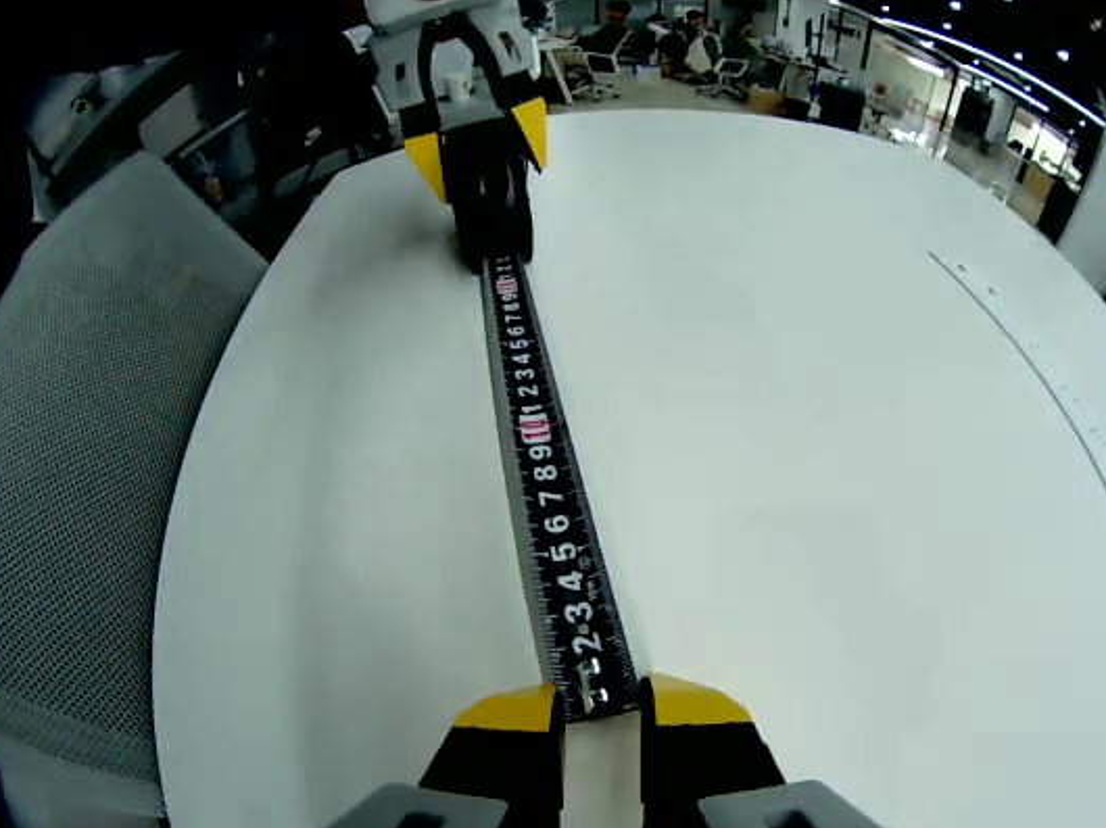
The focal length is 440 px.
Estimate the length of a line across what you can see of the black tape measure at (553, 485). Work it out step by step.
True size ~ 2.4 cm
Opposite edges: (512, 497), (578, 479)
Size in the image = sqrt((578 - 512)**2 + (497 - 479)**2) = 68 px
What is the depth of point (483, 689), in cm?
12.7
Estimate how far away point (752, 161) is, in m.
0.351
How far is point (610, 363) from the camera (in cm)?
19.5
